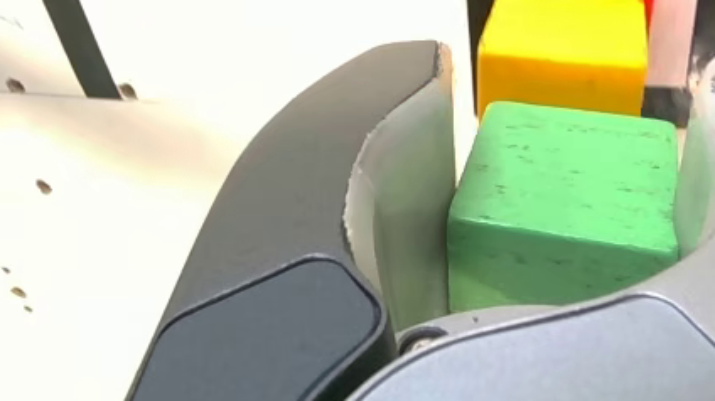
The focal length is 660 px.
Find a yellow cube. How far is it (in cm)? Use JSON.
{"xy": [555, 48], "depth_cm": 15.6}
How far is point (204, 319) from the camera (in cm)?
6.9
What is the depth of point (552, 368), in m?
0.057
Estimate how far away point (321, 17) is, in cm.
25.7
